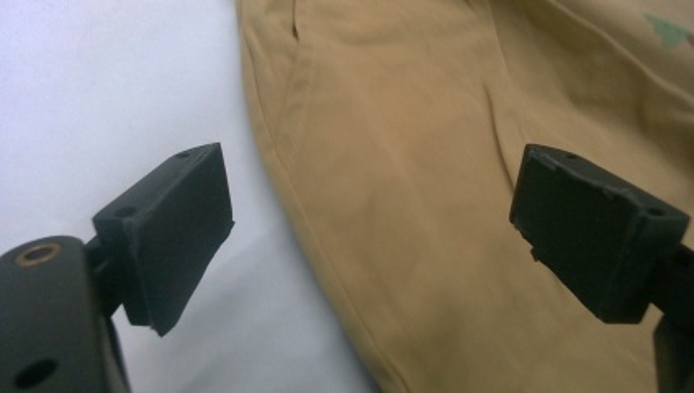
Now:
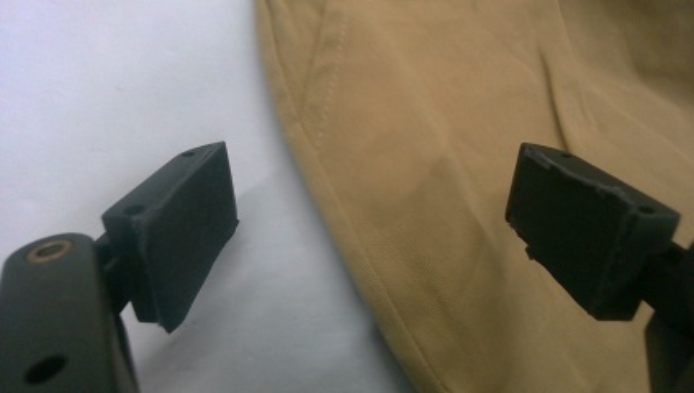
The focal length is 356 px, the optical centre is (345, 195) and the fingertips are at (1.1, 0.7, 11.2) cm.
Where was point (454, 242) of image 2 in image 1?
[401, 246]
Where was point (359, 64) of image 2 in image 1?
[324, 102]
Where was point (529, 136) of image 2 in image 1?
[474, 157]
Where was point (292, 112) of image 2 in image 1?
[268, 141]
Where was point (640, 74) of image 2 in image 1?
[574, 102]
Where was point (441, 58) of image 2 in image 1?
[402, 93]
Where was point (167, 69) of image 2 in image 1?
[171, 110]
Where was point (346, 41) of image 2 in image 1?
[314, 83]
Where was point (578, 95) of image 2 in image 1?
[517, 122]
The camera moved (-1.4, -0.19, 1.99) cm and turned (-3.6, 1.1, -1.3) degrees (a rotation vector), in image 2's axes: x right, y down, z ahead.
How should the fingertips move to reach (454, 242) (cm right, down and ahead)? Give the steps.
Same point in image 1: (401, 246)
Lens distortion: small
With the camera's turn undone = (401, 246) rotated by (3.6, -1.1, 1.3) degrees = (393, 224)
Disparity in x = 393 − 454 = -61 px
Pixels from centre = 393 − 345 = 48 px
Depth = (focal length × move right − pixels from centre × move ahead) ÷ disparity = (356 × (-1.4) − 48 × 1.99) ÷ (-61) = (-498.4 − 95.52) ÷ (-61) = -593.92 ÷ (-61) = 9.7 cm
Right of the camera = (x − centre x) × depth ÷ focal length = (454 − 345) × 9.7 ÷ 356 = 3.0 cm
Down from the camera = (y − centre y) × depth ÷ focal length = (242 − 195) × 9.7 ÷ 356 = 1.3 cm
From the fingertips = (right, down, depth) − fingertips = (3.0, 1.3, 9.7) − (1.1, 0.7, 11.2) = (1.9, 0.6, -1.5) cm
Between the fingers? yes
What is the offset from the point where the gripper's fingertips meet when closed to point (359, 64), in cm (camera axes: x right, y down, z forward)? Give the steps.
Same point in image 1: (324, 102)
Lens distortion: small
With the camera's turn undone = (324, 102) rotated by (3.6, -1.1, 1.3) degrees = (319, 77)
Disparity in x = 319 − 359 = -40 px
Pixels from centre = 319 − 345 = -26 px
Depth = (focal length × move right − pixels from centre × move ahead) ÷ disparity = (356 × (-1.4) − (-26) × 1.99) ÷ (-40) = (-498.4 − (-51.74)) ÷ (-40) = -446.66 ÷ (-40) = 11.2 cm
Right of the camera = (x − centre x) × depth ÷ focal length = (359 − 345) × 11.2 ÷ 356 = 0.4 cm
Down from the camera = (y − centre y) × depth ÷ focal length = (64 − 195) × 11.2 ÷ 356 = -4.1 cm
From the fingertips = (right, down, depth) − fingertips = (0.4, -4.1, 11.2) − (1.1, 0.7, 11.2) = (-0.7, -4.8, 0.0) cm
Between the fingers? no
